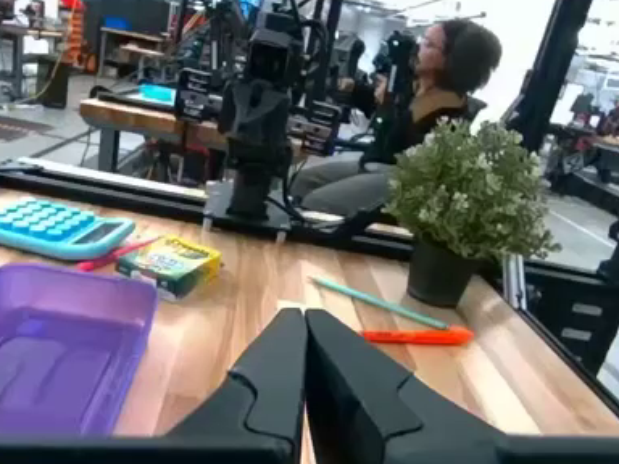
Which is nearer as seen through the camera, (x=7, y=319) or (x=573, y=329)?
(x=7, y=319)

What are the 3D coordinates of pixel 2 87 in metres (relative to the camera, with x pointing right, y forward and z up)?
(-3.125, 5.064, 1.470)

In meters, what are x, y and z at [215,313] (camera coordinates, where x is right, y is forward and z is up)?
(-0.095, 0.516, -0.082)

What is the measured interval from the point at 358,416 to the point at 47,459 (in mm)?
43

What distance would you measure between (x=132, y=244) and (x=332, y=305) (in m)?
0.255

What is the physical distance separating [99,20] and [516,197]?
5.122 m

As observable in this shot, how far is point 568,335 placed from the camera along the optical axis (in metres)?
0.835

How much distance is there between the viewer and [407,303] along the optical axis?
64.8 centimetres

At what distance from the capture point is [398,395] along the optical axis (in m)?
0.068

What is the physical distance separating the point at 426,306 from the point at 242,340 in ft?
0.878

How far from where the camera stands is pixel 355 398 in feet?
0.225

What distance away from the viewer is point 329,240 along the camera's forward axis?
78.3 cm

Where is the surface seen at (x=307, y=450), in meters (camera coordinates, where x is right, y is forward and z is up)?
(-0.002, 0.352, -0.148)

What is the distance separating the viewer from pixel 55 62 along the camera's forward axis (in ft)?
16.092

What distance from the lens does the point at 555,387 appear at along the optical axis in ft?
1.736

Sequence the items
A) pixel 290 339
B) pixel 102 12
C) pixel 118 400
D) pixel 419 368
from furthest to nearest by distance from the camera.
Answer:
pixel 102 12, pixel 419 368, pixel 118 400, pixel 290 339

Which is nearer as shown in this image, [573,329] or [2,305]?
[2,305]

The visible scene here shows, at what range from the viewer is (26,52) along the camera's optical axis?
16.243ft

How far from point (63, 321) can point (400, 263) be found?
0.491 m

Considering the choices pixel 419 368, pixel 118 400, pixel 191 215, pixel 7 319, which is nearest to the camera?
pixel 118 400

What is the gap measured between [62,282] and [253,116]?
295 millimetres

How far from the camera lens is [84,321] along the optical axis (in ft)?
1.447

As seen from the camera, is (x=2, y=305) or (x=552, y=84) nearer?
(x=2, y=305)
